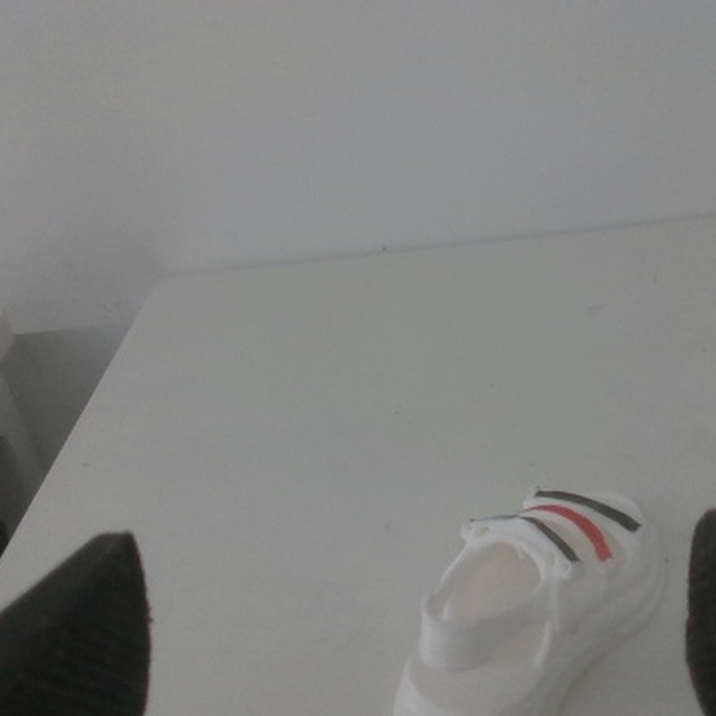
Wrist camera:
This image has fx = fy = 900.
The shoe: how far in front of the fingers, along the direction the hand points? Give it in inches. Digits only. Answer: 5.6
With respect to the gripper, is the shoe located on the left or on the right? Answer: right
What's the image-vertical offset of the shoe from the gripper's line in the wrist camera? Give it in inches. Digits only. Positive means up. Answer: -4.1
